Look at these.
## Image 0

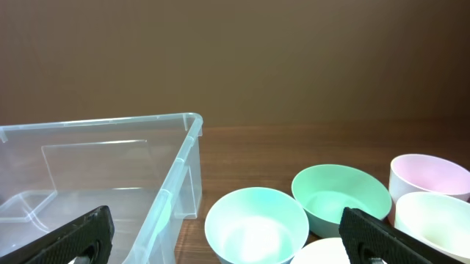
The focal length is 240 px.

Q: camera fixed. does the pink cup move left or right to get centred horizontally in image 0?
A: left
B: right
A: A
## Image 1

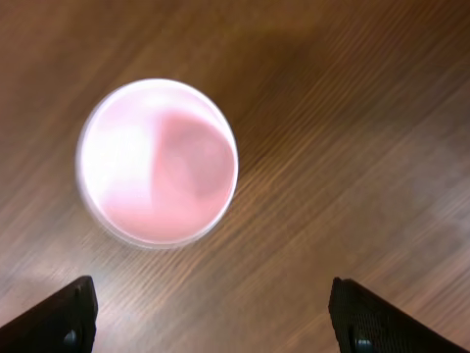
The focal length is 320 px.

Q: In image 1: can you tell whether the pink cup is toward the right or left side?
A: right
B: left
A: B
